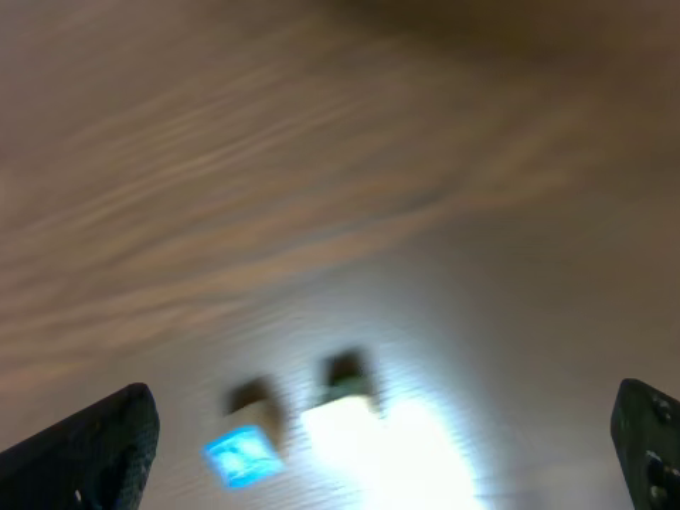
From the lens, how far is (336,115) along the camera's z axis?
0.255 m

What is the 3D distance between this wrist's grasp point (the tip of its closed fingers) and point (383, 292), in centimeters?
17.3

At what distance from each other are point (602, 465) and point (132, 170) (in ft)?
1.084

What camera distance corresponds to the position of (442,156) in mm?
252

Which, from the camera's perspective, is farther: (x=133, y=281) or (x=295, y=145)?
(x=133, y=281)

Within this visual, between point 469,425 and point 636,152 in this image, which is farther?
point 469,425

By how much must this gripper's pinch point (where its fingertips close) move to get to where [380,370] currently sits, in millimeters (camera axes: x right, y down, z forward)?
(17, 34, 179)

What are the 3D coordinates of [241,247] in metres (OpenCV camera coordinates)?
(-0.056, -0.005, 0.272)

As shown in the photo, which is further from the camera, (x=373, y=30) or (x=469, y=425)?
(x=469, y=425)

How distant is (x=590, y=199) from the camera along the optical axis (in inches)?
9.71

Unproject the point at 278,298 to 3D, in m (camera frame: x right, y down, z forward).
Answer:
(-0.036, 0.025, 0.274)

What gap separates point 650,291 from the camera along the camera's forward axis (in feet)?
0.821

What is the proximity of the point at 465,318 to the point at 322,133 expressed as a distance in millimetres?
133

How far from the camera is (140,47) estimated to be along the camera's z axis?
26.1cm

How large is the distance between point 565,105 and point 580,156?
0.029 meters

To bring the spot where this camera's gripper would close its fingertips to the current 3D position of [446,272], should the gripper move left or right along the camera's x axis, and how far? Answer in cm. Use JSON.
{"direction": "right", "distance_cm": 5.5}

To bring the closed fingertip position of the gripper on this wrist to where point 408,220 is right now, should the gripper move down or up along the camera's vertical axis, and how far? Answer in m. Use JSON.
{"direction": "up", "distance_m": 0.054}

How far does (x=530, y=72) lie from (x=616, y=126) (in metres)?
0.056

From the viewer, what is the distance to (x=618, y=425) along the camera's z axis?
0.295ft

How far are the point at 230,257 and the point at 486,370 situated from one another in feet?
0.541

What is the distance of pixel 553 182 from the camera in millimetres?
248

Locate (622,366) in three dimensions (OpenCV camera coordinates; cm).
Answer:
(16.7, 6.6, 25.8)

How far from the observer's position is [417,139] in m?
0.252

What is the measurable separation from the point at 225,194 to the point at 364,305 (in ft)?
0.334

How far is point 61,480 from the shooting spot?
0.073 meters
